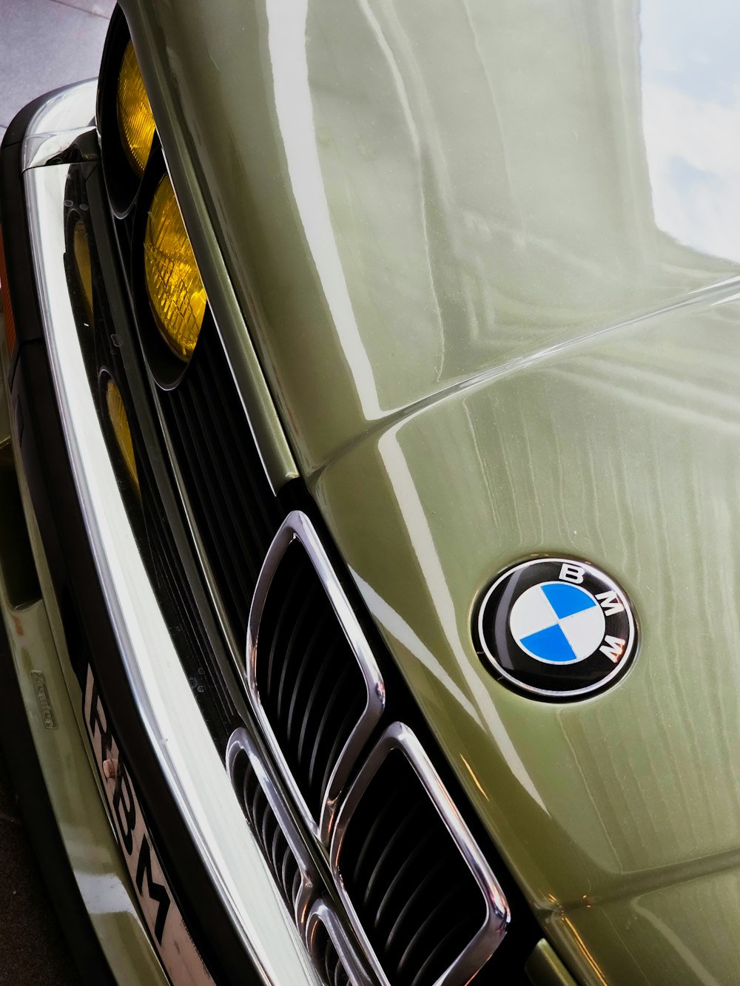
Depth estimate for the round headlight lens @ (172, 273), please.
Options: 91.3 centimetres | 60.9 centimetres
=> 91.3 centimetres
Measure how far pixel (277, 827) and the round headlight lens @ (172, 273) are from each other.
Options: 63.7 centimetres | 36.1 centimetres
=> 36.1 centimetres
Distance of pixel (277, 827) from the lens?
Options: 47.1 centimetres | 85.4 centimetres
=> 85.4 centimetres
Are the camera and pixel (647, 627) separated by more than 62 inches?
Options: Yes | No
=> No
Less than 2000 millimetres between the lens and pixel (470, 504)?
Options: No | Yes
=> Yes
